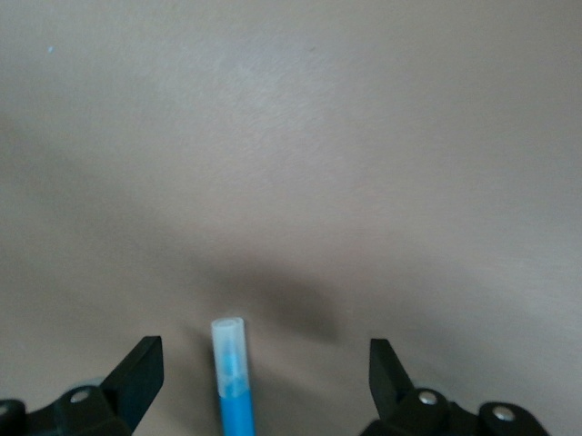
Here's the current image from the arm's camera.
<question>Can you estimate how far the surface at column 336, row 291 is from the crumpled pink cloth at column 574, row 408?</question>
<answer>not in this picture</answer>
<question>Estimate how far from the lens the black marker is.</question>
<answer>no black marker in view</answer>
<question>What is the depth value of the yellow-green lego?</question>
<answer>not in this picture</answer>
